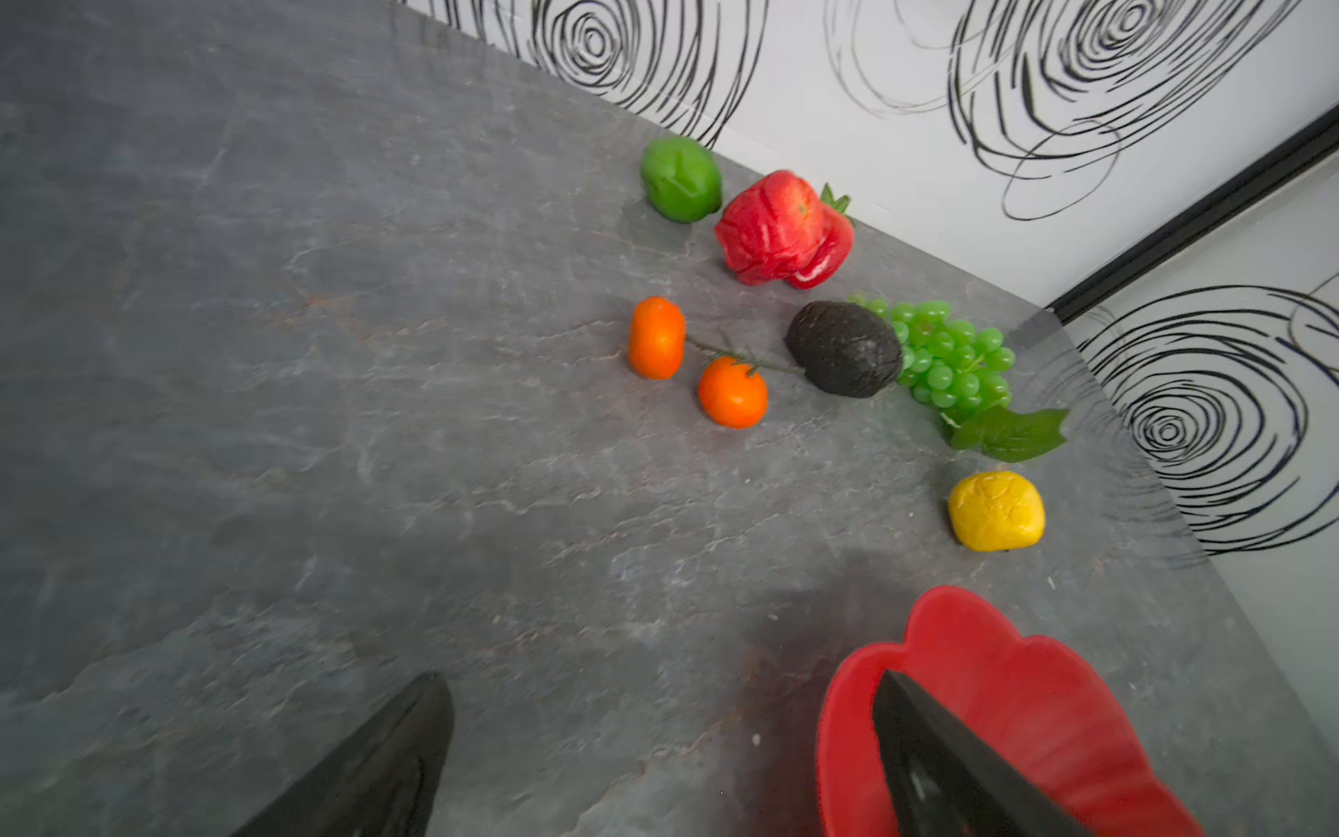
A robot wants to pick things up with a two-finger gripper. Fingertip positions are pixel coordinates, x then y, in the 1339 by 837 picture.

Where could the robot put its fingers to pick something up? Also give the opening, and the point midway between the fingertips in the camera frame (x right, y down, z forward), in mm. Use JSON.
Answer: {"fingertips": [[605, 325], [688, 384]], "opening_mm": 59, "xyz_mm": [-11, -39, 278]}

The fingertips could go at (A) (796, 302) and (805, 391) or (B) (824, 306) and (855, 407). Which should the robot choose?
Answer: B

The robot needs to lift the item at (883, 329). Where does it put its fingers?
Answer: [[793, 306], [886, 395]]

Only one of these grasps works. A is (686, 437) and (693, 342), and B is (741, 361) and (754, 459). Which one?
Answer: B

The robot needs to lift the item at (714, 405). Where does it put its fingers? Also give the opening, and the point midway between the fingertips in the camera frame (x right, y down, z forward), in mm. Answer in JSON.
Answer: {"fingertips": [[716, 350], [744, 458]], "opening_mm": 74, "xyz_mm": [40, -14, 290]}

